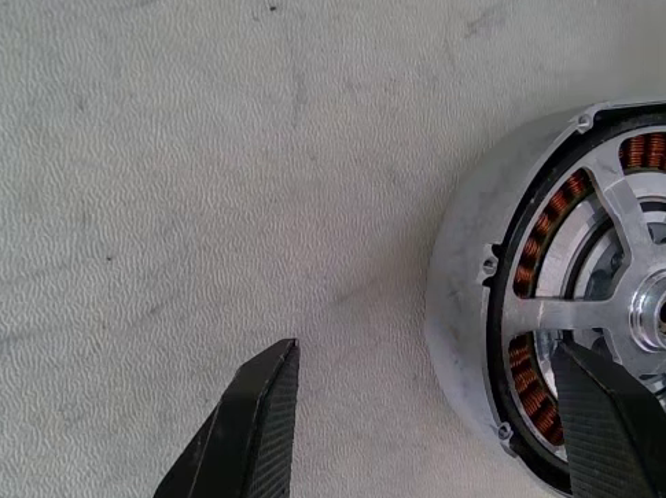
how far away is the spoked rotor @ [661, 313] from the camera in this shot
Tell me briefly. The spoked rotor @ [661, 313] has a depth from the camera of 12.1 cm.
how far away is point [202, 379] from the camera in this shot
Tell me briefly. Point [202, 379] has a depth from the camera of 11.4 cm.
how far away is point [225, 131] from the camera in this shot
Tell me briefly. Point [225, 131] has a depth from the camera of 11.6 cm.
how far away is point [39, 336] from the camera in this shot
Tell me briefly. Point [39, 336] has a depth from the camera of 10.4 cm.
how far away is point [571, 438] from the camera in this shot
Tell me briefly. Point [571, 438] has a depth from the camera of 8.9 cm.
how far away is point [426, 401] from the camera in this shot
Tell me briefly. Point [426, 401] has a depth from the camera of 13.5 cm.
